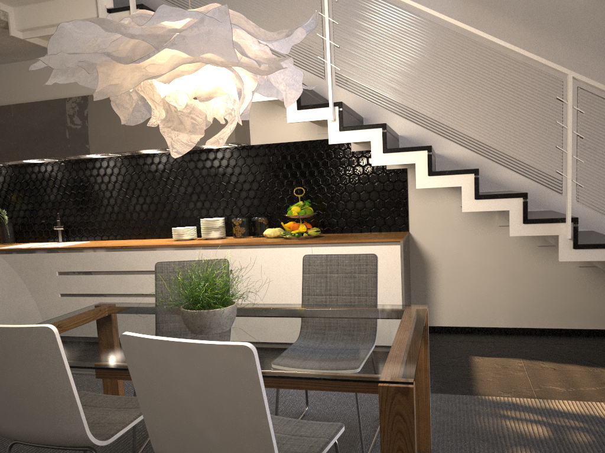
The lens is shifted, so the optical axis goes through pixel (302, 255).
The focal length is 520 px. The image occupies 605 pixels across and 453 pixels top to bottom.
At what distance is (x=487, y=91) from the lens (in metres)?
3.28

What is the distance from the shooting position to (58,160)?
523cm

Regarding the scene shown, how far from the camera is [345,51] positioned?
3.48 m

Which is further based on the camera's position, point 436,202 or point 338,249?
point 436,202

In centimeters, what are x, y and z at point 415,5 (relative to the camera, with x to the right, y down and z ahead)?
(72, -159, 331)

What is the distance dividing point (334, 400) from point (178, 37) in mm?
2264

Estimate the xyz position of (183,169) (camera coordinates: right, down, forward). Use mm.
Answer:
(-1123, -809, 4935)

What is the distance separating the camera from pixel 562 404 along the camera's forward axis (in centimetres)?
294

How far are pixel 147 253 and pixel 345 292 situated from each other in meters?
2.25

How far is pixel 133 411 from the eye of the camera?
79.8 inches

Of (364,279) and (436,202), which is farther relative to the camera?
(436,202)

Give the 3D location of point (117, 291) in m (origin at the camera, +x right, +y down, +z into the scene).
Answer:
(-1.63, 0.32, 4.61)

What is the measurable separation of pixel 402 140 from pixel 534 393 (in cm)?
225

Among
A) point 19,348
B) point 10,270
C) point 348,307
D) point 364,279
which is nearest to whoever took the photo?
point 19,348

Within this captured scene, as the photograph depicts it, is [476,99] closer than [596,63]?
Yes

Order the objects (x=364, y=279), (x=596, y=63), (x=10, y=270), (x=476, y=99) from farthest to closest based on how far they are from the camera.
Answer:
(x=10, y=270) > (x=596, y=63) > (x=476, y=99) > (x=364, y=279)

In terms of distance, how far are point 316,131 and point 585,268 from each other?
2459mm

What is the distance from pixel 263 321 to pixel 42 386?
932 mm

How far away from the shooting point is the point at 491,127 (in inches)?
130

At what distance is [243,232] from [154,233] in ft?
3.34

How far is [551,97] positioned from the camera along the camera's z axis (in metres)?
3.19

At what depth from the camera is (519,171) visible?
329 cm

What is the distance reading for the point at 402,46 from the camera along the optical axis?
3383 millimetres
